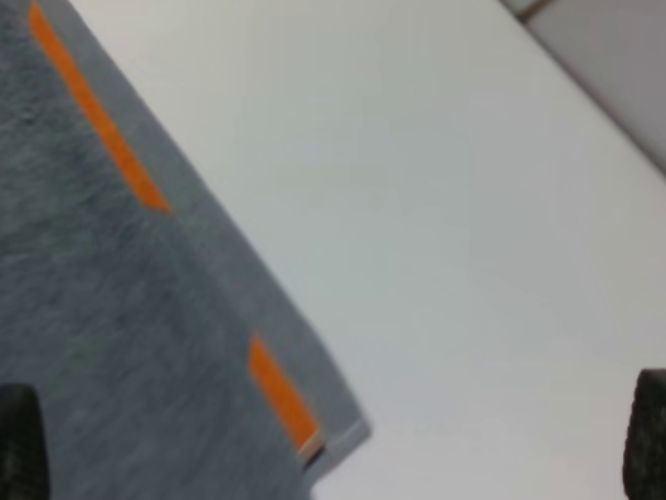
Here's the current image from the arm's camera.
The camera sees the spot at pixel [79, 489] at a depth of 26.5 cm.
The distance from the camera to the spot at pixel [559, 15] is 38.3 cm.
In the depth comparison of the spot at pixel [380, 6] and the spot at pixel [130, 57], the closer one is the spot at pixel [130, 57].
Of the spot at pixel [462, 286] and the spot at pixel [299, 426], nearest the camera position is the spot at pixel [299, 426].
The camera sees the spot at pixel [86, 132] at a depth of 28.3 cm.
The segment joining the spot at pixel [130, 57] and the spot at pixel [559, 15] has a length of 21.1 cm.
